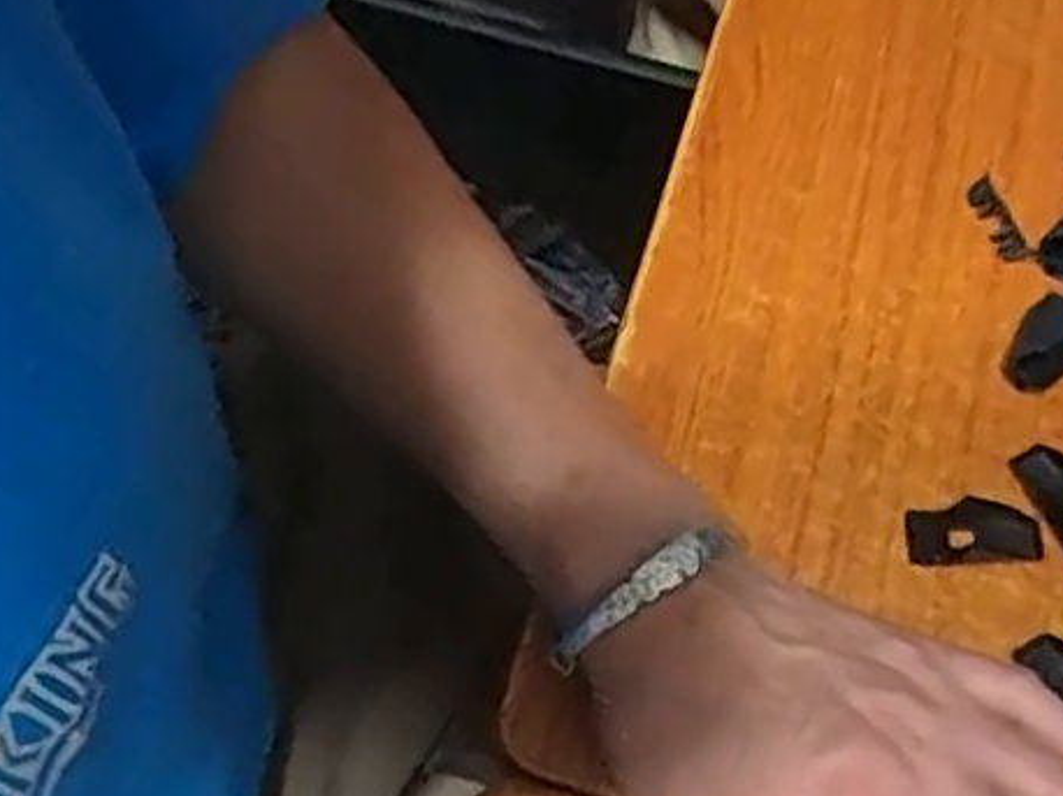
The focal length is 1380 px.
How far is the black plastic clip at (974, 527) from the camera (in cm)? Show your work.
Opposite edges: (904, 534), (1040, 527)
Real size: about 4.3 cm
Apparent size = sqrt((1040 - 904)^2 + (534 - 527)^2) = 136 px
Depth = focal length * real size / apparent size = 1380 * 4.3 / 136 = 43.6 cm
